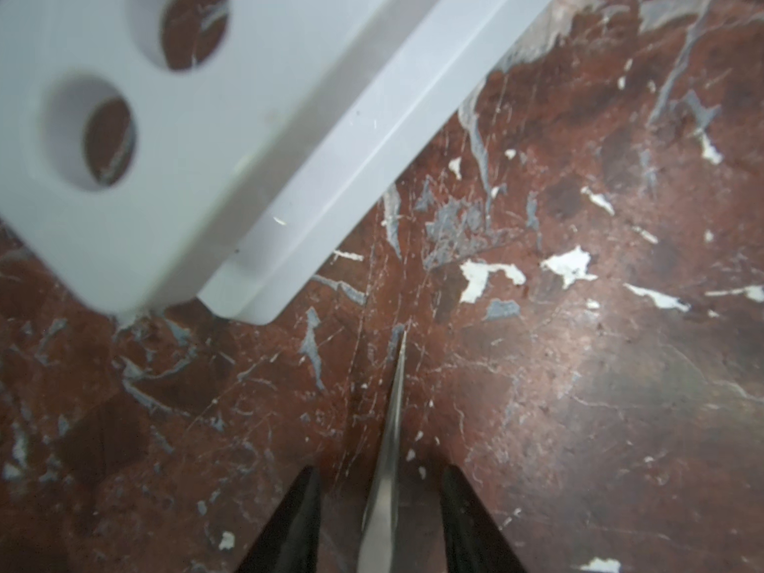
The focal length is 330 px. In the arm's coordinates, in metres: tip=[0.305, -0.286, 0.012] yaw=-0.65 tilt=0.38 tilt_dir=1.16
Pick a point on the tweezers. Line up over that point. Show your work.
Tweezers: at (396, 395)
Spot straight below the gripper: (381, 478)
Offset right in the picture ≈ 0.005 m
Offset up in the picture ≈ 0.025 m
Picture right, in the arm's axes = (cos(yaw), sin(yaw)) = (cos(-0.65), sin(-0.65)) = (0.796, -0.605)
Picture up, in the arm's axes = (-sin(yaw), cos(yaw)) = (0.605, 0.796)
Move = offset right × picture right + offset up × picture up = 0.005 × (0.796, -0.605) + 0.025 × (0.605, 0.796) = (0.019, 0.017) m
New position = tip + move = (0.305, -0.286) + (0.019, 0.017) = (0.324, -0.269) m
Distance to move = √(0.019² + 0.017²) = 0.025 m
Lined up to begin with (within 0.02 m)? 0.025 ≥ 0.02, so no
